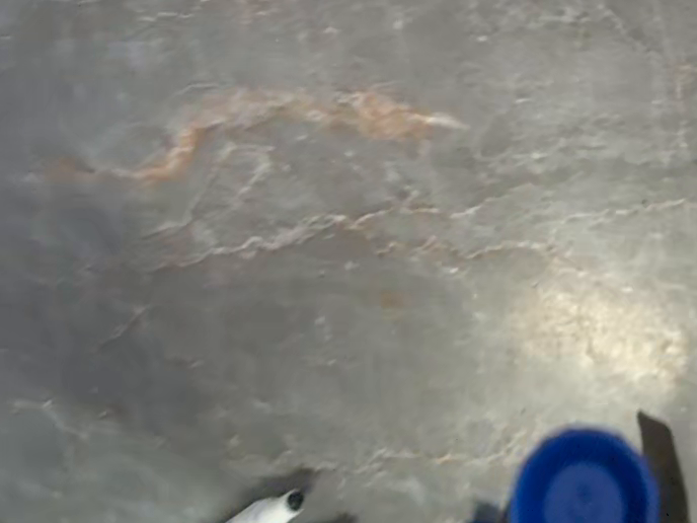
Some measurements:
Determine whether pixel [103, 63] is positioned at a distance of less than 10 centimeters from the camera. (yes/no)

No

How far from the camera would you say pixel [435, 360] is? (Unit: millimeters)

200 millimeters

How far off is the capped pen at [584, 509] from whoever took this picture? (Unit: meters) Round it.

0.06 meters

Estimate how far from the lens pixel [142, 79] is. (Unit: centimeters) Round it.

24 centimeters

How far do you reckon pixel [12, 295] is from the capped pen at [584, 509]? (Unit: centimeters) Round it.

30 centimeters

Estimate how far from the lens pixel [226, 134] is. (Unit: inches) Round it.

9 inches

